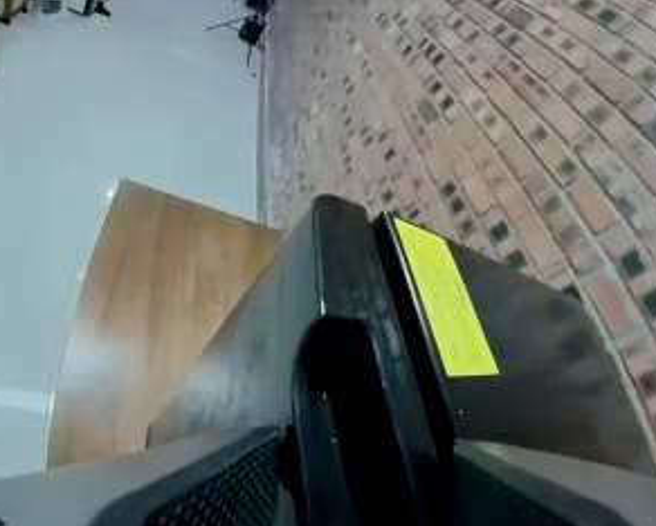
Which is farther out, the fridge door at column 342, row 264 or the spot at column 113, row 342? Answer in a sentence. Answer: Between the spot at column 113, row 342 and the fridge door at column 342, row 264, the one that lies farther from the camera is the spot at column 113, row 342.
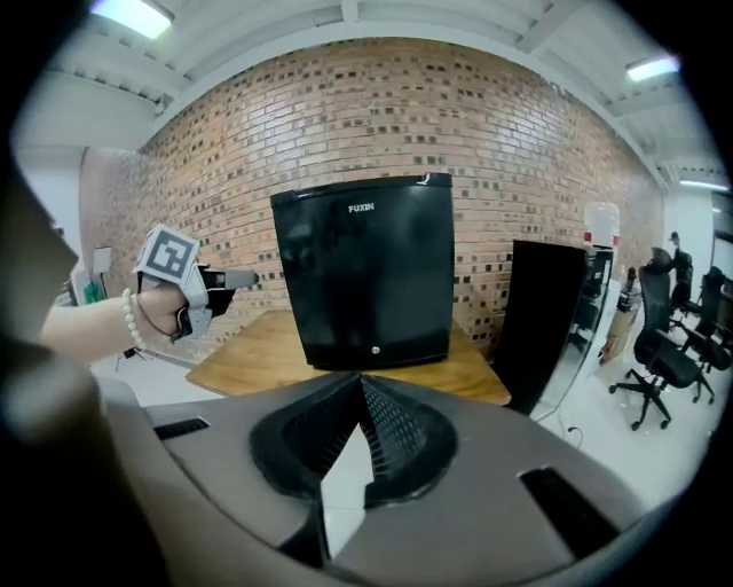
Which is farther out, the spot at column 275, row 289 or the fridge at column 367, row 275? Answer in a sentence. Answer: Between the fridge at column 367, row 275 and the spot at column 275, row 289, the one that lies farther from the camera is the spot at column 275, row 289.
